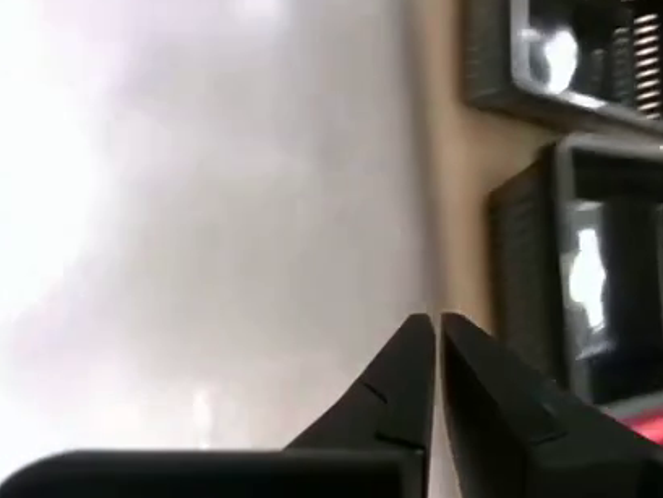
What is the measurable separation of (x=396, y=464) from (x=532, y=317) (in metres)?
0.201

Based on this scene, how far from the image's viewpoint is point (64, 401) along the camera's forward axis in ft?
0.728

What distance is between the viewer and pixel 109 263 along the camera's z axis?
232 mm

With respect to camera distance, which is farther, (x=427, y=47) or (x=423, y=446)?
(x=427, y=47)

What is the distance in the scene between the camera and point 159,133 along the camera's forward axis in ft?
0.800

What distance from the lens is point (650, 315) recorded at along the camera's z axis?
0.963 ft

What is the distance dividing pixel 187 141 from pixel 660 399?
0.237 m

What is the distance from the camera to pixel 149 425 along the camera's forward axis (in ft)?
0.766

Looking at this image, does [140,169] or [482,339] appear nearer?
[482,339]

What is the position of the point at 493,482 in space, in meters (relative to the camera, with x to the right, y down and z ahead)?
(0.022, 0.031, 0.068)

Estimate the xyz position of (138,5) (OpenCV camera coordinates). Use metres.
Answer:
(-0.083, -0.107, 0.244)

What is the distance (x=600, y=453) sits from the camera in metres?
0.054

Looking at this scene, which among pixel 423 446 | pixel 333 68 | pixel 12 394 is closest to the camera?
pixel 423 446

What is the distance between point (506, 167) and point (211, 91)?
0.147 m

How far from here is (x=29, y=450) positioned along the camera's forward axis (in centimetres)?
21.7

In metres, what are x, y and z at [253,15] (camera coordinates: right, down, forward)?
(-0.037, -0.114, 0.264)

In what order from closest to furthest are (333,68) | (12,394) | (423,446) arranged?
1. (423,446)
2. (12,394)
3. (333,68)

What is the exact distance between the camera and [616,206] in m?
0.286

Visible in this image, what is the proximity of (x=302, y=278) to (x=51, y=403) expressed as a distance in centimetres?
11.5

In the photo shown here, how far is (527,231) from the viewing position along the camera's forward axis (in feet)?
0.729

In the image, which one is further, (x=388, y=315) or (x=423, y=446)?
(x=388, y=315)

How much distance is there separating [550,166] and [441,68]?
0.081m

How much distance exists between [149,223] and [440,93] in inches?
5.76
